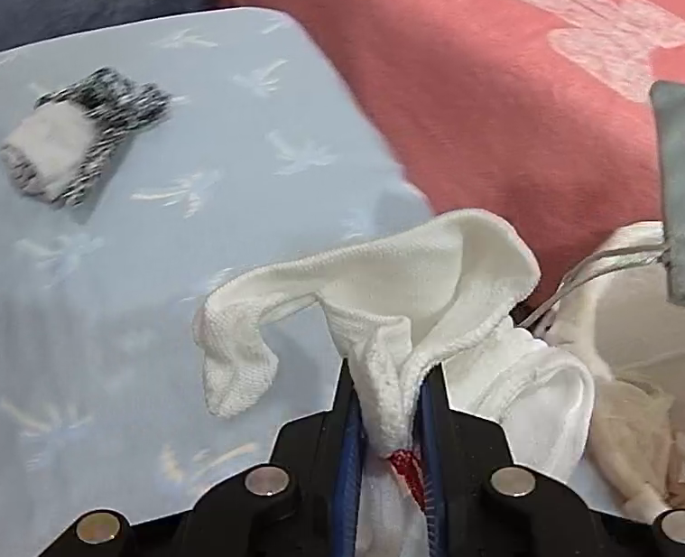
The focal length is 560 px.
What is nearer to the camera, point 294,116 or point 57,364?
point 57,364

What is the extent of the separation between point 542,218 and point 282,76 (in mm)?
256

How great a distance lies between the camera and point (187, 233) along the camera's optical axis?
1.054 feet

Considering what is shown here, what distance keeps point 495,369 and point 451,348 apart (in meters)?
0.02

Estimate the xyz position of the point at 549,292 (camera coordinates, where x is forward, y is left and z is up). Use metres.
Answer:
(0.499, -0.194, -0.015)

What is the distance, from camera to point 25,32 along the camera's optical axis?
1.770 ft

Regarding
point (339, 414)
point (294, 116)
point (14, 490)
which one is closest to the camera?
point (339, 414)

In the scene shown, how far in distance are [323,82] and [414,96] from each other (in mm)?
126

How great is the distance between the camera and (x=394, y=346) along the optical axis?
0.366ft

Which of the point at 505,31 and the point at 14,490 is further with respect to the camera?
the point at 505,31

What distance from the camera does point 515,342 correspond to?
0.13 meters

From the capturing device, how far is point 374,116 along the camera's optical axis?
565 millimetres

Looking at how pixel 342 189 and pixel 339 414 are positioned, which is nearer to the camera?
pixel 339 414

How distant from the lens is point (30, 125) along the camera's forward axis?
0.977ft

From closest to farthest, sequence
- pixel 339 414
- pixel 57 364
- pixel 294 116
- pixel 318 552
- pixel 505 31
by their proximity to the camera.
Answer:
pixel 318 552 → pixel 339 414 → pixel 57 364 → pixel 294 116 → pixel 505 31

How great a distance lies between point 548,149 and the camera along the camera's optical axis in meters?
0.44

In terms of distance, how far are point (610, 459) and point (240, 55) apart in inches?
15.69

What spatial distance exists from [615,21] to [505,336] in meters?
0.52

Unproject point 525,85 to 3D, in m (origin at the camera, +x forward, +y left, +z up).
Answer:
(0.422, -0.150, 0.159)

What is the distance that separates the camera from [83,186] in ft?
1.00

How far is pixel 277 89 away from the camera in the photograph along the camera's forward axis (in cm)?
40.8

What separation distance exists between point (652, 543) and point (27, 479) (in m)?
0.26

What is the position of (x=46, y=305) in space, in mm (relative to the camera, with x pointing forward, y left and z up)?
(280, 166, -18)
